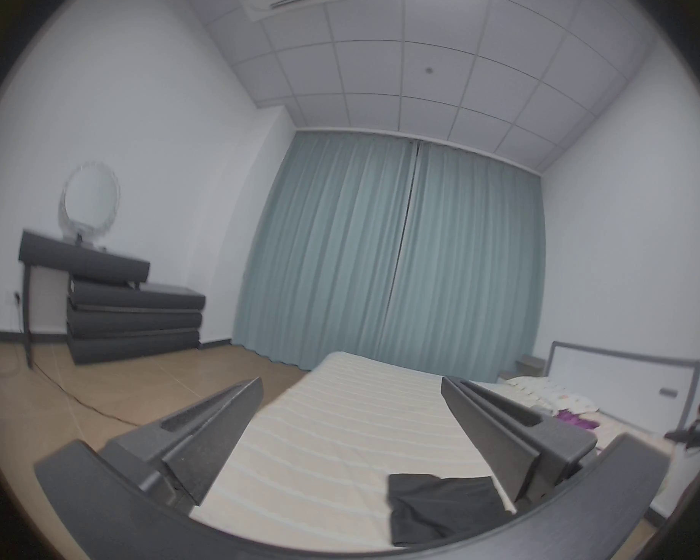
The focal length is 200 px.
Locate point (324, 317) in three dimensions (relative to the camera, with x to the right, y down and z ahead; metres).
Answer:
(-0.251, 0.366, 1.927)

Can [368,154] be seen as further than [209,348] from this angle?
Yes

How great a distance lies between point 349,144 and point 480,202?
5.514ft

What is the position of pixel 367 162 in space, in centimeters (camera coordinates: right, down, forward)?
(19.7, -135.9, 209.9)

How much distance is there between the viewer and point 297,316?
197.3 centimetres

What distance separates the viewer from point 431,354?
5.699 feet

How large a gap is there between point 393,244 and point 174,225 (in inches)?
85.60

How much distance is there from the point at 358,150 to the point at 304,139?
791mm

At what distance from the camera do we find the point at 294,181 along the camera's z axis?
2226mm

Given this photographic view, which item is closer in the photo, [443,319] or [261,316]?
[443,319]

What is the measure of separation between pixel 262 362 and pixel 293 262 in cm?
109.2

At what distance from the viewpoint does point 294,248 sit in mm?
2087

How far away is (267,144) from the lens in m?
1.935

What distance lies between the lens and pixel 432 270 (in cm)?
183.3

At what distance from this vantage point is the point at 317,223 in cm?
208.8

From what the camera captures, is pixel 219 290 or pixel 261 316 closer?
pixel 219 290

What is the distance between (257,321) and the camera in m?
2.039

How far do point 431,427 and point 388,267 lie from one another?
4.731ft

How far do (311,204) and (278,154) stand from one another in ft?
2.869

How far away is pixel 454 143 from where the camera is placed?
192.6cm

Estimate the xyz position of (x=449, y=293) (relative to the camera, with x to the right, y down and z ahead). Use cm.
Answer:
(96.0, 13.1, 178.1)
